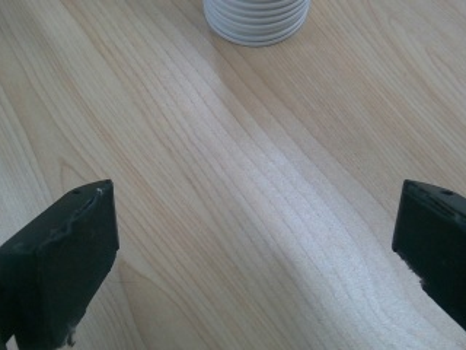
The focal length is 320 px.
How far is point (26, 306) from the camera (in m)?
0.060
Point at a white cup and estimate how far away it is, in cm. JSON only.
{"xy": [254, 22], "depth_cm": 19.2}
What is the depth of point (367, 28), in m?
0.214
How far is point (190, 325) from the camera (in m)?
0.160
